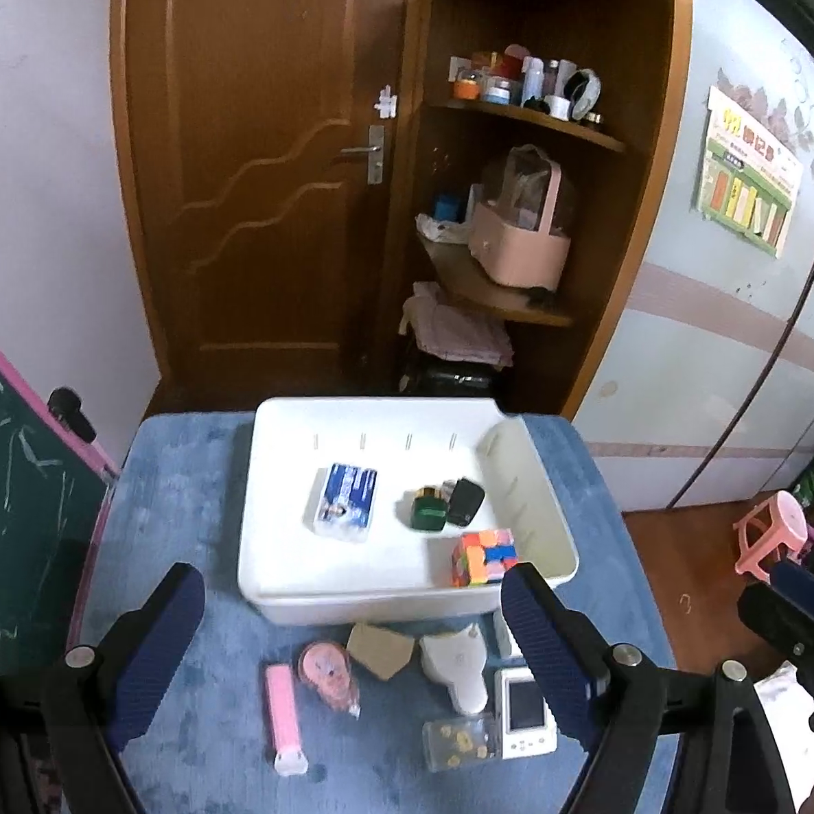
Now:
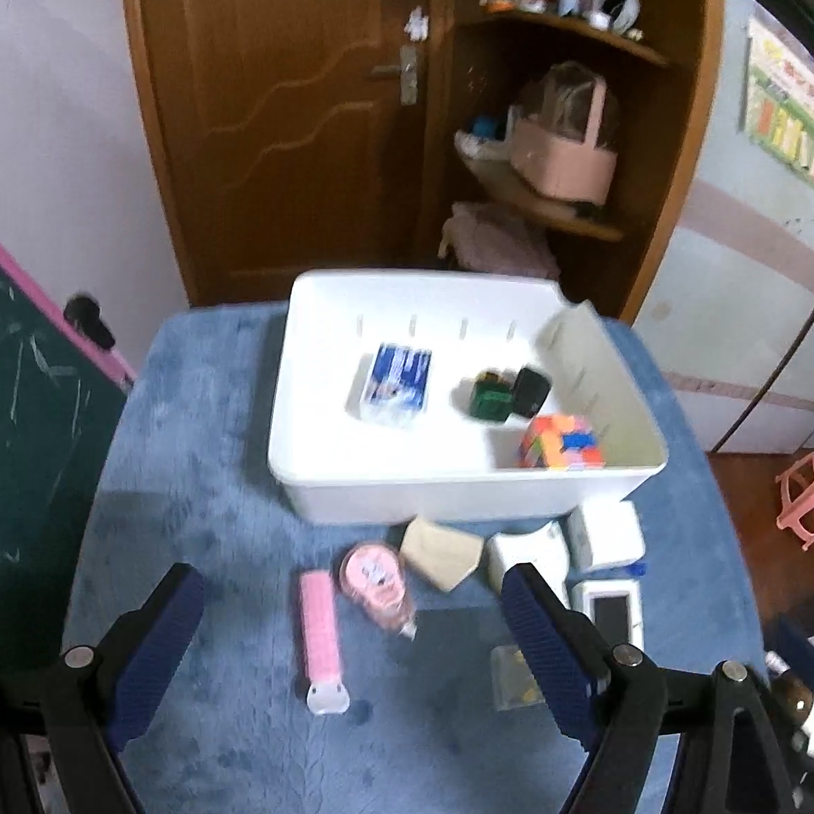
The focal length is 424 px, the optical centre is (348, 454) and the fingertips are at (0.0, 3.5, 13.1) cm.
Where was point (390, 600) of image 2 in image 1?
[339, 687]
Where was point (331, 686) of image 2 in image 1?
[293, 754]
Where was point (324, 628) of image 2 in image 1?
[287, 708]
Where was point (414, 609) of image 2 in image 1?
[359, 694]
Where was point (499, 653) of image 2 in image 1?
[428, 728]
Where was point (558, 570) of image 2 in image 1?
[481, 660]
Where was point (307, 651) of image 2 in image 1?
[273, 726]
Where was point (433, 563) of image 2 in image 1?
[373, 658]
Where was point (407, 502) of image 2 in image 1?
[352, 608]
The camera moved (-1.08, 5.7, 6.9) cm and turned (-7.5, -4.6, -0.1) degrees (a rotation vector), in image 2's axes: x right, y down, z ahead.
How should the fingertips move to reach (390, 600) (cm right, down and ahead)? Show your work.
In image 1: (339, 687)
Lens distortion: too large to triangulate
Estimated depth ≈ 28.4 cm
Right of the camera ≈ 2.9 cm
Down from the camera ≈ 10.3 cm
Offset = (right, down, depth) − fingertips = (2.9, 10.3, 28.4) − (0.0, 3.5, 13.1) = (2.9, 6.8, 15.3) cm
Between the fingers? no
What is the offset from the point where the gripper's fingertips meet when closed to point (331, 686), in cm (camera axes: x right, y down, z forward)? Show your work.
In image 1: (293, 754)
Lens distortion: too large to triangulate
Estimated depth ≈ 24.3 cm
Right of the camera ≈ -1.1 cm
Down from the camera ≈ 14.9 cm
Offset = (right, down, depth) − fingertips = (-1.1, 14.9, 24.3) − (0.0, 3.5, 13.1) = (-1.1, 11.4, 11.2) cm
Between the fingers? no
